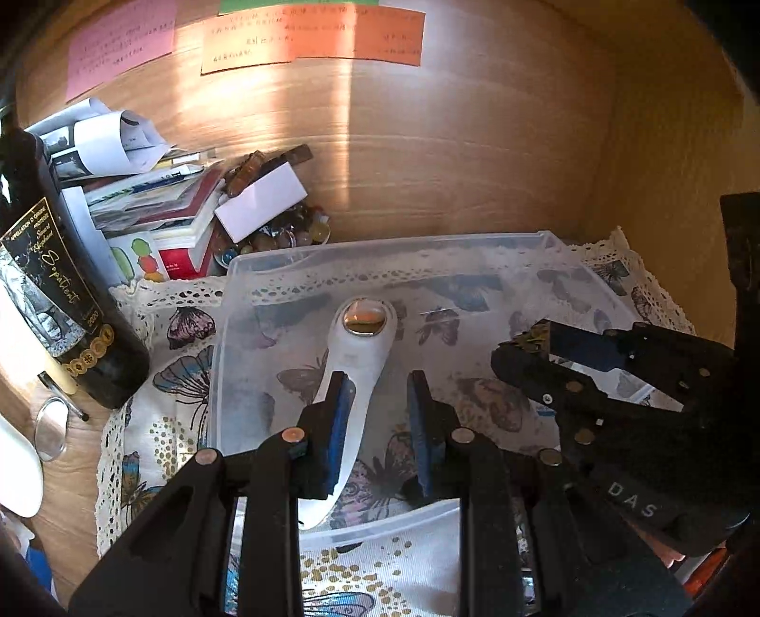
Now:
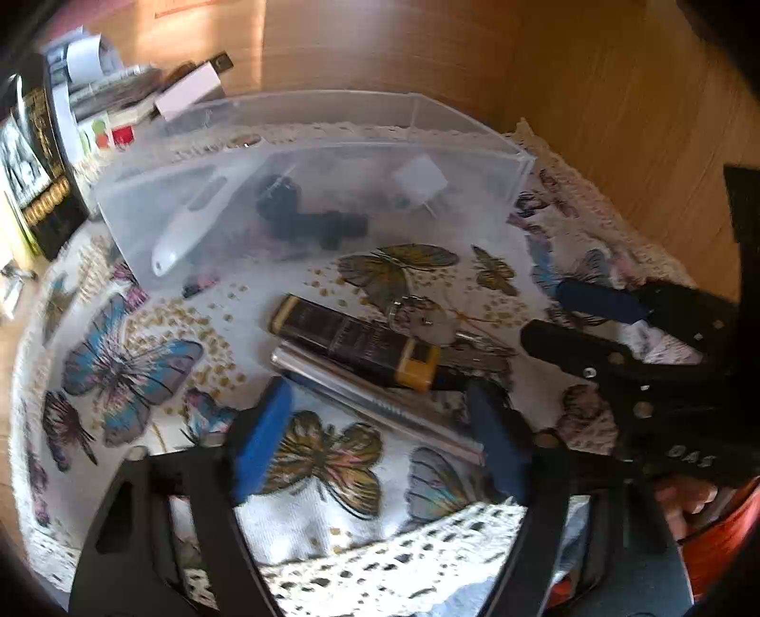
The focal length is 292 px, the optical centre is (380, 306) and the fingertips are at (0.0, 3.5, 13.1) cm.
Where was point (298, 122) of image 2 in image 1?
[402, 252]
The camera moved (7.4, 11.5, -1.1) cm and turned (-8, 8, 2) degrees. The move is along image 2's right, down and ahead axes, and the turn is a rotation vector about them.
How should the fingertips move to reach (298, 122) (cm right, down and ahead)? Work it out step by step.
Match in image 1: (402, 252)
Lens distortion: too large to triangulate
Depth by eye ≈ 23.8 cm
Right of the camera ≈ -8.1 cm
Down from the camera ≈ -18.2 cm
From the fingertips = (right, down, depth) − fingertips = (-8.1, -18.2, 23.8) − (0.0, 3.5, 13.1) = (-8.1, -21.7, 10.7) cm
Would closing now pinch that exact spot? no
